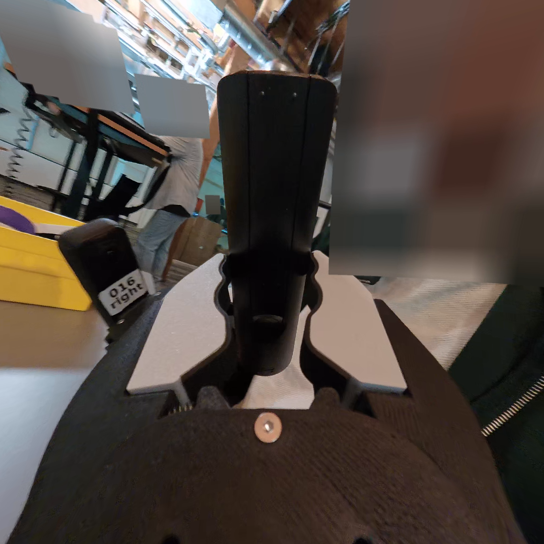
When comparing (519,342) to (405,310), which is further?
(405,310)

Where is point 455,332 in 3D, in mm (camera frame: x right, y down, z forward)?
(164, 54, 204)

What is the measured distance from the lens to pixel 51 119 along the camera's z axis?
4.555ft

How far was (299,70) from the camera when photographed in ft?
9.357

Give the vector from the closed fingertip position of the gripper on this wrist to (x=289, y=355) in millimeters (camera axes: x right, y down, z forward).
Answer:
(13, 68, 14)

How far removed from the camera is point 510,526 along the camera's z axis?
0.133 ft

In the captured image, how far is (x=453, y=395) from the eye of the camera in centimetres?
6.0

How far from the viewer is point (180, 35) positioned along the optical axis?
3142mm

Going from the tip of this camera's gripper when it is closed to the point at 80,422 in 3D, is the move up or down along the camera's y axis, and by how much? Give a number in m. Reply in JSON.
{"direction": "down", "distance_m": 0.045}

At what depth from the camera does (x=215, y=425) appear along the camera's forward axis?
0.050 metres

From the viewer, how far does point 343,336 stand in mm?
76

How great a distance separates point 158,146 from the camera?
152.3 cm

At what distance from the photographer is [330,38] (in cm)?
253.8

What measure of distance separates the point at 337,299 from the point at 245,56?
353.5 centimetres

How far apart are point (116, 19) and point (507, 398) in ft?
17.570

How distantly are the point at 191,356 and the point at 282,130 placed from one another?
84 mm

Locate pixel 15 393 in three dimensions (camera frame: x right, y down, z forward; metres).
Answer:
(-0.228, 0.108, 0.203)

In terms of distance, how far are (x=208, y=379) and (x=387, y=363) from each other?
0.175 feet

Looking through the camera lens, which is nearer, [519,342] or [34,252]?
[519,342]

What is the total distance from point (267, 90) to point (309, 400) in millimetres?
284

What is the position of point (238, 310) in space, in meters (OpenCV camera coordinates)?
(-0.021, 0.023, 0.141)

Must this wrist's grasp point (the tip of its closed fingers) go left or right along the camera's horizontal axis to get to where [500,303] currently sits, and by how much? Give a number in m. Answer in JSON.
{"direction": "right", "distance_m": 0.193}

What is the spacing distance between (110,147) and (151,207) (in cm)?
69.9

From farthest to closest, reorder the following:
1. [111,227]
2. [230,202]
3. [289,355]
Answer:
[111,227], [289,355], [230,202]

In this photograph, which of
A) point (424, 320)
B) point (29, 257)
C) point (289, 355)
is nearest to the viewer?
point (289, 355)

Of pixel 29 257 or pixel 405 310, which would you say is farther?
pixel 29 257

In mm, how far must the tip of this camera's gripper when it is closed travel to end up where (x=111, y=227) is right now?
136
